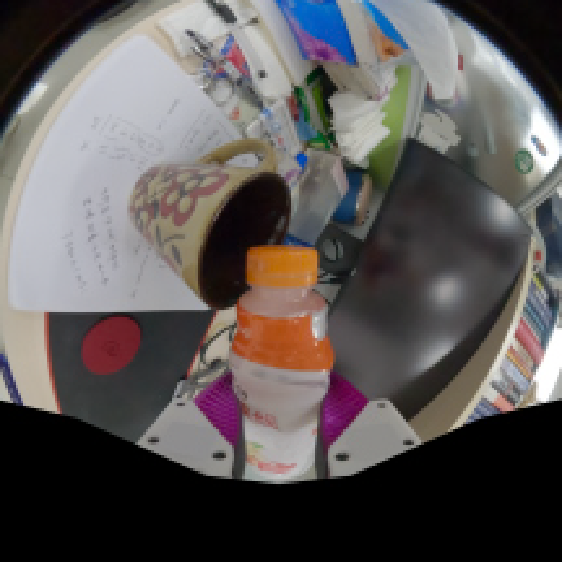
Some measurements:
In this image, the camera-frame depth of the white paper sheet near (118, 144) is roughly 102 mm.
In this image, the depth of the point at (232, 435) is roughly 74 mm.
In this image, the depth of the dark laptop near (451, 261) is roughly 316 mm.
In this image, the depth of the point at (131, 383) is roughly 249 mm.
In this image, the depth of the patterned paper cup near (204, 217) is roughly 92 mm.
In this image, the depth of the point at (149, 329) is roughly 243 mm.
